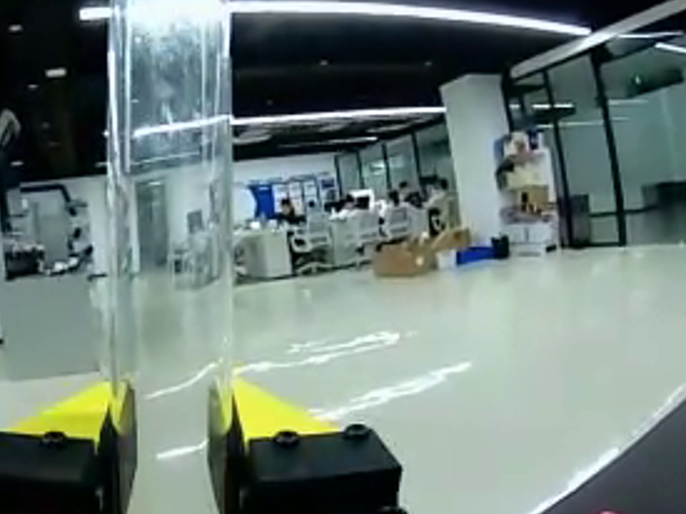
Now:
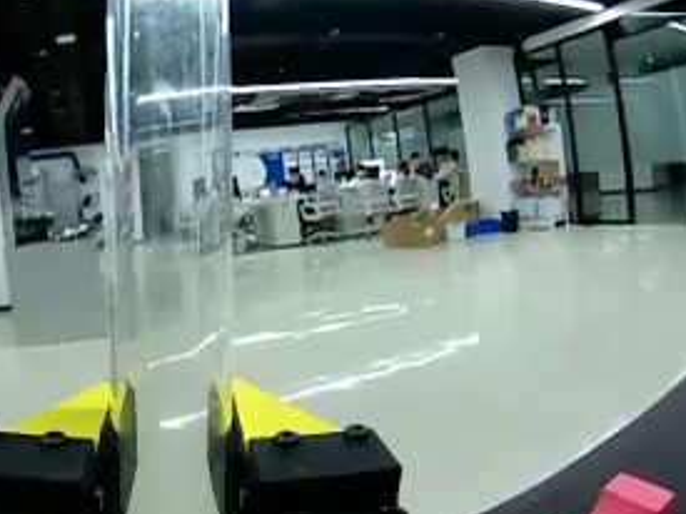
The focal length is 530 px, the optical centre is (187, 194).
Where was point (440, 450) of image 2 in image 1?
[435, 477]
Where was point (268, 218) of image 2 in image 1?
[258, 250]
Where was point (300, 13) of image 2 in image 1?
[290, 45]
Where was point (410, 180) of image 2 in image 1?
[400, 210]
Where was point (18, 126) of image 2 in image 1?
[8, 158]
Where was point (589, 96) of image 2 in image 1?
[578, 119]
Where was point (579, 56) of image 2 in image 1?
[567, 80]
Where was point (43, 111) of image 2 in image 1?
[34, 144]
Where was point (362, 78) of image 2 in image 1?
[351, 109]
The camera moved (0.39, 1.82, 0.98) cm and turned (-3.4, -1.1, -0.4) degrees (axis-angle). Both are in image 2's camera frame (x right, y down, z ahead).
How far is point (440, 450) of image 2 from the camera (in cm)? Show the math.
Match in image 1: (435, 477)
Lens distortion: too large to triangulate
Depth ~ 160.8 cm
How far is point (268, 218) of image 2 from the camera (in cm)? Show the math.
Match in image 1: (258, 250)
Lens distortion: small
With the camera's turn undone = (258, 250) rotated by (3.4, 1.1, 0.4) degrees = (268, 219)
Disparity in y = 219 - 218 = 1 px, too small to triangulate
Depth ~ 570.2 cm
